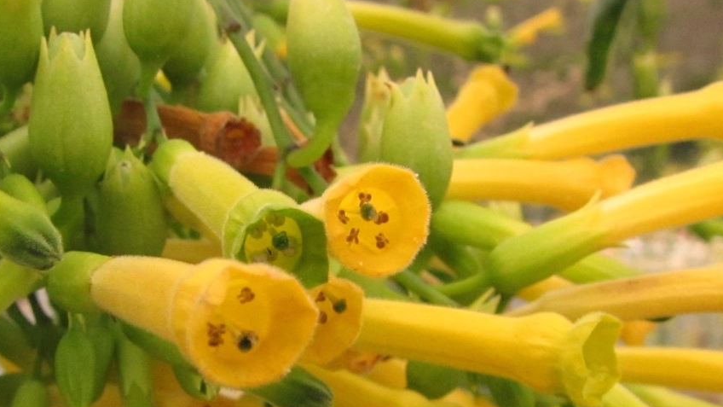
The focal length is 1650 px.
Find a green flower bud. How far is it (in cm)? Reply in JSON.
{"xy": [71, 114], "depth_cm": 12.5}
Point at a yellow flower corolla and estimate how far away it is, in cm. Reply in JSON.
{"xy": [645, 121], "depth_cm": 16.3}
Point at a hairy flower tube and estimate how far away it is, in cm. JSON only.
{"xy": [700, 200], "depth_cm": 14.5}
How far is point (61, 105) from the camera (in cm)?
12.5
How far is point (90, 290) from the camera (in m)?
0.122
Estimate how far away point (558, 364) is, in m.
0.123
